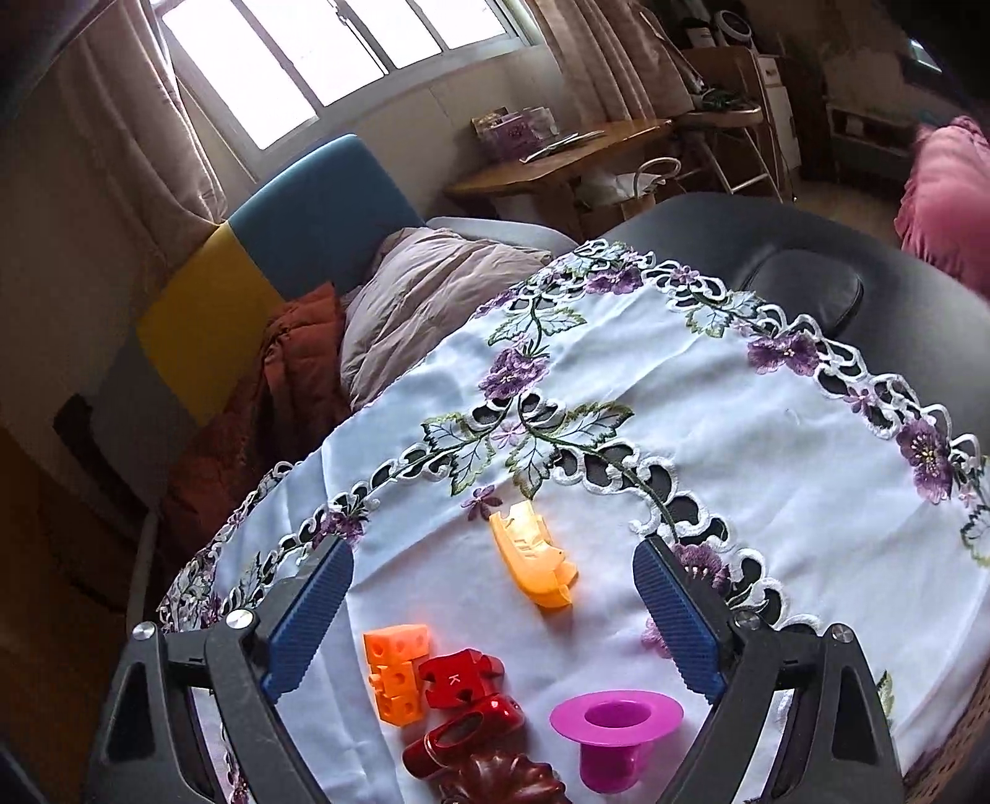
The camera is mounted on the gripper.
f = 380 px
<question>if the fingers only open to 39mm, is the orange clip located at (541, 568) too wide for them? Answer yes or no.</question>
<answer>No</answer>
<question>How must the orange clip located at (541, 568) translate in the camera frame (left/right, up/down, forward/back) to arrive where the magenta funnel located at (617, 743) is?</question>
<answer>19mm to the right / 41mm down / 93mm back</answer>
<question>The magenta funnel located at (617, 743) remains still. In the picture, must the embroidered white cloth located at (624, 392) travel down or up to get to it?</question>
<answer>Down</answer>
<question>Taking the embroidered white cloth located at (624, 392) as the reference, is the magenta funnel located at (617, 743) closer or farther from the camera's point of view?</question>
<answer>Closer</answer>
